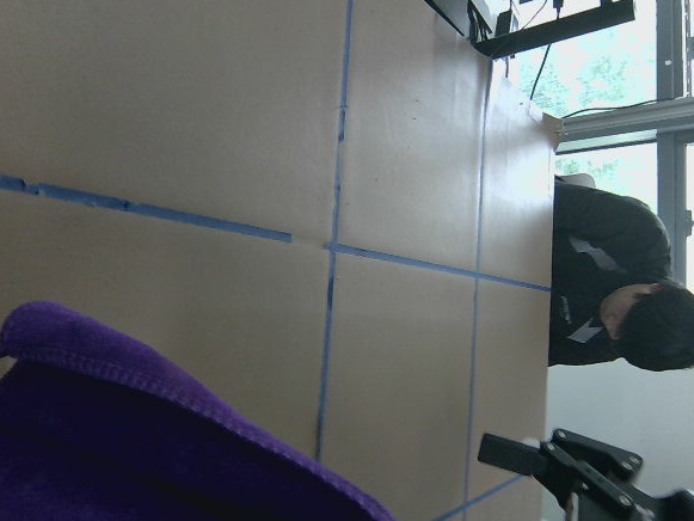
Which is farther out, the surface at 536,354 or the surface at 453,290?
The surface at 536,354 is farther.
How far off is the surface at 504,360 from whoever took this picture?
About 108.4cm.
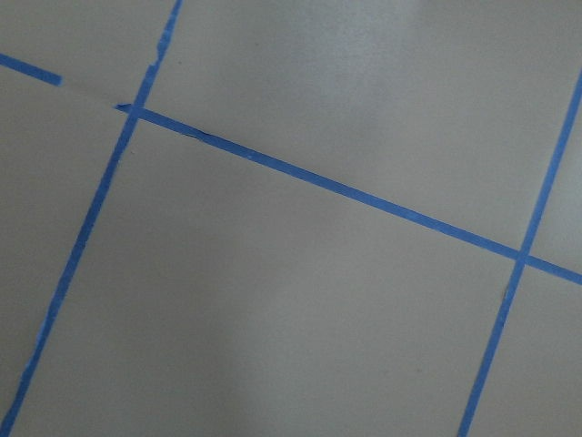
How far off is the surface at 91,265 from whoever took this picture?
About 38.1cm.
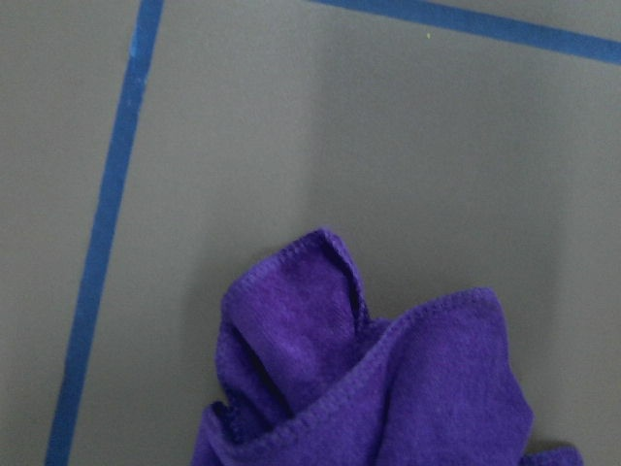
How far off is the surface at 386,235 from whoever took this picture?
About 19.8cm.
